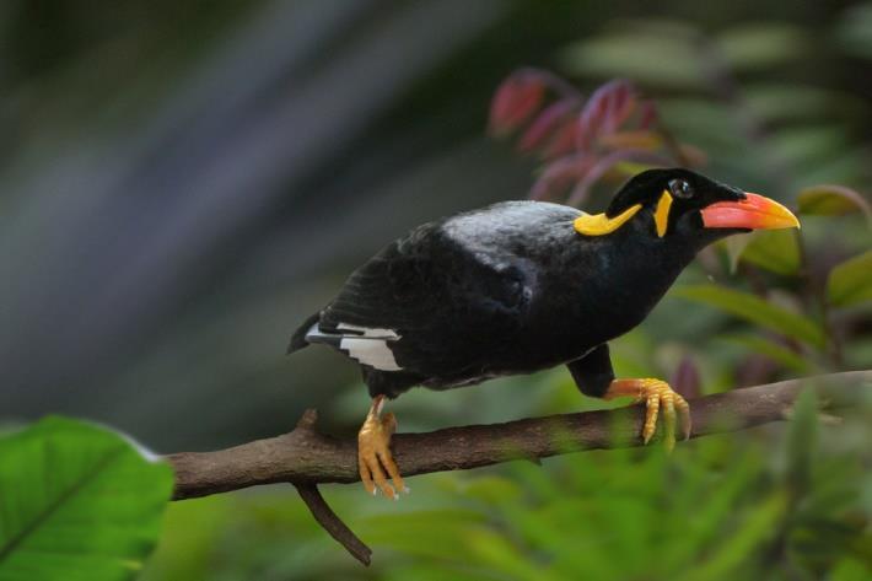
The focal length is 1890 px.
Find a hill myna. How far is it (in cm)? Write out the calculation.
Location: (525, 297)
Endpoints: (289, 349), (786, 209)
Size in pixels = √((786 - 289)² + (349 - 209)²) = 516 px
True size ≈ 25.0 cm
Depth = focal length · true size / size in pixels = 1890 · 25.0 / 516 = 91.6 cm
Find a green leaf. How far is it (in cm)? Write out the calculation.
Location: (755, 311)
Endpoints: (678, 288), (824, 337)
Size in pixels = √((824 - 678)² + (337 - 288)²) = 154 px
True size ≈ 8.3 cm
Depth = focal length · true size / size in pixels = 1890 · 8.3 / 154 = 101.9 cm
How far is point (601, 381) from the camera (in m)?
0.95
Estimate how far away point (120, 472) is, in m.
0.76
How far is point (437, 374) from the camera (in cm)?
94.3
